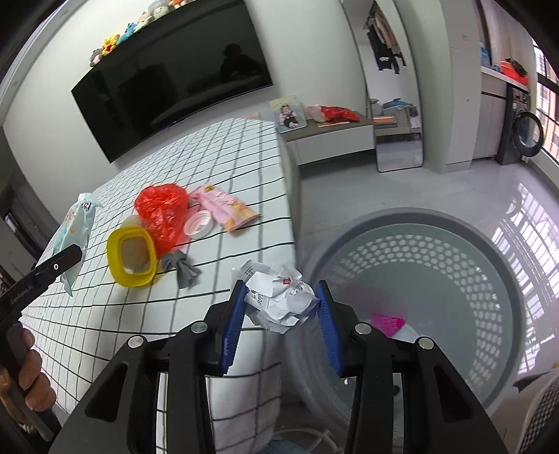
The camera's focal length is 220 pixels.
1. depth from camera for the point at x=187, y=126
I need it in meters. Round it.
The point at x=187, y=126 sits about 1.28 m away.
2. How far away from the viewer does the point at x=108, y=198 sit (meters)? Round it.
Looks like 0.53 m.
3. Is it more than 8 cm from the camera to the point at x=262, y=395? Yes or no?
Yes
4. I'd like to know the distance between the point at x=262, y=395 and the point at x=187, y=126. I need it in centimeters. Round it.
approx 160 cm
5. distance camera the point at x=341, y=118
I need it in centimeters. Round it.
122 cm or so.
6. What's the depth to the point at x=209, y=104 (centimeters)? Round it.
About 116 cm from the camera.
